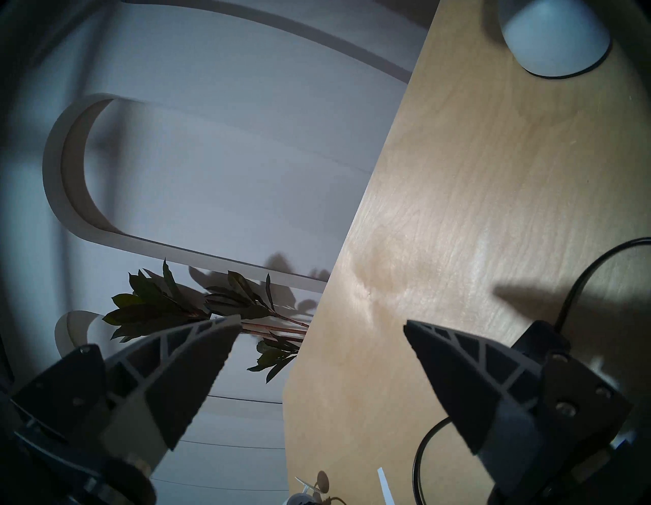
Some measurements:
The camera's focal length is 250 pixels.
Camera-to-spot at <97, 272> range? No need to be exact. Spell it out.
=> One thousand two hundred forty-nine millimetres.
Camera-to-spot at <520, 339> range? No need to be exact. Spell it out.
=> One hundred thirty-one millimetres.
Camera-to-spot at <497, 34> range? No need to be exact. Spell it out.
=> One hundred ninety-four millimetres.
